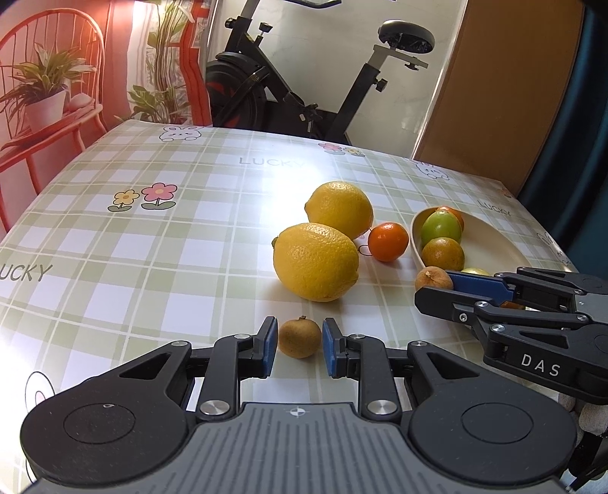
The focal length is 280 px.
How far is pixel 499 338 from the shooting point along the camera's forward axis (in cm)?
10.0

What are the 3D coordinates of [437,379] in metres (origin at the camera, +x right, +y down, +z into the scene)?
(0.039, 0.034, 0.067)

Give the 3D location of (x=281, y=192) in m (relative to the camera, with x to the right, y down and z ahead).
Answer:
(-0.018, -0.074, 0.323)

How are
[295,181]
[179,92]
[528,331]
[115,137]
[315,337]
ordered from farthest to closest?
1. [179,92]
2. [115,137]
3. [295,181]
4. [315,337]
5. [528,331]

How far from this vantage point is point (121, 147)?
353 millimetres

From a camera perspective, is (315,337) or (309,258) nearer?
(315,337)

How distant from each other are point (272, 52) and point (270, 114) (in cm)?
40.6

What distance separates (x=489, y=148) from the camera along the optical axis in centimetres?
56.7

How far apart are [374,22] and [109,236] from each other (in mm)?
1327

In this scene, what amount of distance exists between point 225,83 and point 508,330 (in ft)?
4.200

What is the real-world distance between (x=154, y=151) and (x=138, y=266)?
0.757 ft

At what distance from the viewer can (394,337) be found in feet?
0.668

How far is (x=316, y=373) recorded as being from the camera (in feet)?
0.565

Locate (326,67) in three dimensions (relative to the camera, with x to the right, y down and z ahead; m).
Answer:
(0.136, -0.903, 1.132)

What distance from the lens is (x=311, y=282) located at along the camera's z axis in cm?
18.8

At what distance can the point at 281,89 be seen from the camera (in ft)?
3.236

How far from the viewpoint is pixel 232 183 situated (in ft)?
1.049

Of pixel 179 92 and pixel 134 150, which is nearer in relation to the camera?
pixel 134 150

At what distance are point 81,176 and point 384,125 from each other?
4.260ft

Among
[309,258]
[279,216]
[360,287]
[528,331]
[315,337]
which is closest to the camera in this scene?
[528,331]

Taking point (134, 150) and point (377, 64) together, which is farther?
point (377, 64)

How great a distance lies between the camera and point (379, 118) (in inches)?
48.00

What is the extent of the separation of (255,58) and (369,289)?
1.121 meters
